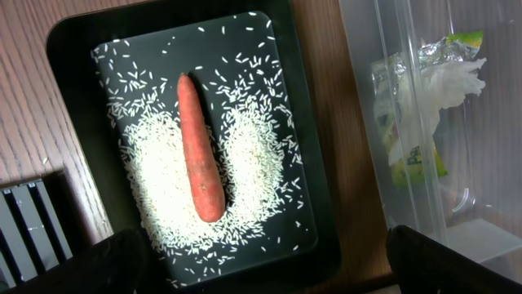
Q1. How far does the camera sit from the carrot at (201, 168), in centimeters?
A1. Around 23.9cm.

Q2. from the fingertips, is the black tray at (281, 272) under 40cm away
A2. Yes.

Q3. How far left or right should I steer the arm to line up with the carrot at (201, 168), in centimeters?
A3. Left 5.4cm.

